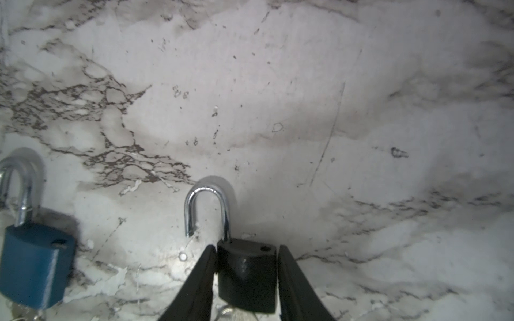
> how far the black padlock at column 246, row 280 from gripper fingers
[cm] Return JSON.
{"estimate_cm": 1.1}
